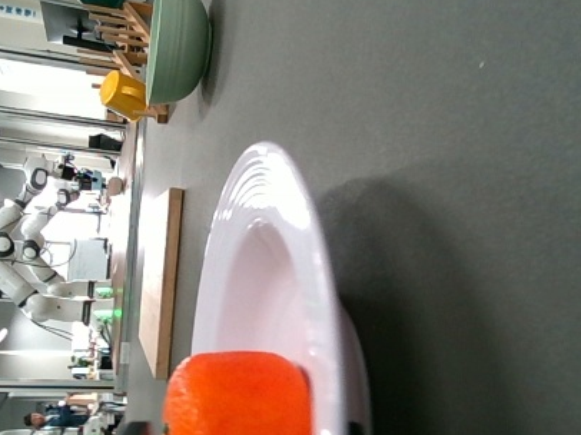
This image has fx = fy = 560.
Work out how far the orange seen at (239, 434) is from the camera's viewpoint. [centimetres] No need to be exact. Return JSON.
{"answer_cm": 18}
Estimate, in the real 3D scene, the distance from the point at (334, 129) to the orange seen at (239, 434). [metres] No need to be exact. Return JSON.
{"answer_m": 0.13}
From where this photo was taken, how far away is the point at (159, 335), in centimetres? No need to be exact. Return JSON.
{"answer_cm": 66}
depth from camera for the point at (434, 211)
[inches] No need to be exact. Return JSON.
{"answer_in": 6}
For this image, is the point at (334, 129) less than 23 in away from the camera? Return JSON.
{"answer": true}
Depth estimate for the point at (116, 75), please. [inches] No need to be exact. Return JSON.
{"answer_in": 38}
